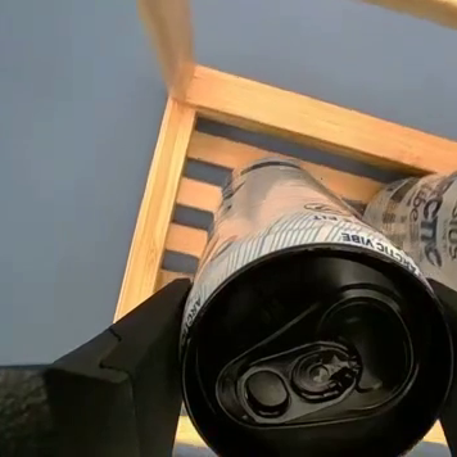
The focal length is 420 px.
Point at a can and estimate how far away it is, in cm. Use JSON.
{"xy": [317, 352], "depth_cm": 8.0}
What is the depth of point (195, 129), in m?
0.23
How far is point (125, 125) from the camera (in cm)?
23.3
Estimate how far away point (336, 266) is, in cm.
7.8
